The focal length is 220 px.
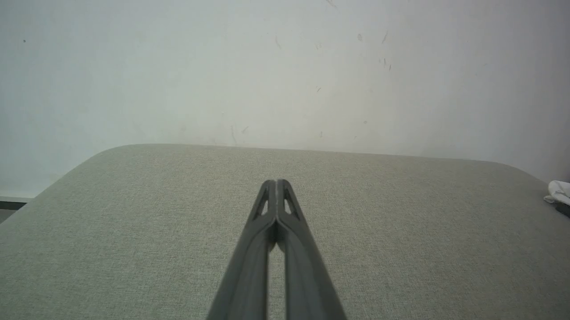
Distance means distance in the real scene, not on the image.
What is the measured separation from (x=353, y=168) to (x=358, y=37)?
0.33m

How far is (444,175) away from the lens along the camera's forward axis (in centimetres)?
44.2

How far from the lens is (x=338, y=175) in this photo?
1.321 feet

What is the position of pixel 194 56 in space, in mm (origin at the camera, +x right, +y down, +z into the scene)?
(-219, -244, 548)

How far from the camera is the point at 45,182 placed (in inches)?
28.99

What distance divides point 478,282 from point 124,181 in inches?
20.03

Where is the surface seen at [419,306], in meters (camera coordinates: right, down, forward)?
(0.138, 0.153, 0.213)

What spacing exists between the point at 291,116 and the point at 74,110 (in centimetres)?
61.9

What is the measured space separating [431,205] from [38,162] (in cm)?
109.7

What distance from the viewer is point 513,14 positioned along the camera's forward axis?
511 mm

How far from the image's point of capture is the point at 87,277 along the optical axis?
0.715 ft

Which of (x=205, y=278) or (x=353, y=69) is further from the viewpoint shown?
(x=353, y=69)

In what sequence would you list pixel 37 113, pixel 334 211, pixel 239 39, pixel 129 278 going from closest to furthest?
pixel 129 278 < pixel 334 211 < pixel 239 39 < pixel 37 113

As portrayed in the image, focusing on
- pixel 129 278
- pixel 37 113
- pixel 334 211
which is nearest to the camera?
pixel 129 278

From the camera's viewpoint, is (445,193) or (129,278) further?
(445,193)

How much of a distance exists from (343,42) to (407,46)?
0.541 ft

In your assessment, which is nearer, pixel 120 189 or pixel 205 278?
pixel 205 278

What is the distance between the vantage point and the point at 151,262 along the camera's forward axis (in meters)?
0.23

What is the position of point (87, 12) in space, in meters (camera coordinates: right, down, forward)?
(-0.456, -0.333, 0.492)

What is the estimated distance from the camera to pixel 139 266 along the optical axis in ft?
0.75

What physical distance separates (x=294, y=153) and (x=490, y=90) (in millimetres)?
612

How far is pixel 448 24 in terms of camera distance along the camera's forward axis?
52.4 centimetres

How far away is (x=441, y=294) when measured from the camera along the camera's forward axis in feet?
0.73
